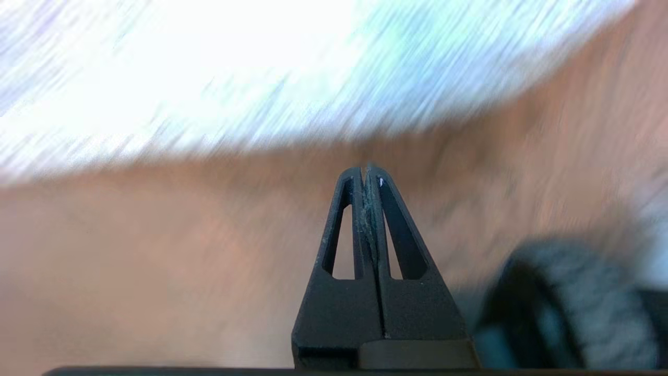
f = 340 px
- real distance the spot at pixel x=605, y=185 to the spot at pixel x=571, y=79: 5.9 in
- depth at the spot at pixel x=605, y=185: 12.5 in
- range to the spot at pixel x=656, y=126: 10.7 in
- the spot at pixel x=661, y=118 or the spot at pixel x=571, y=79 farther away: the spot at pixel x=661, y=118
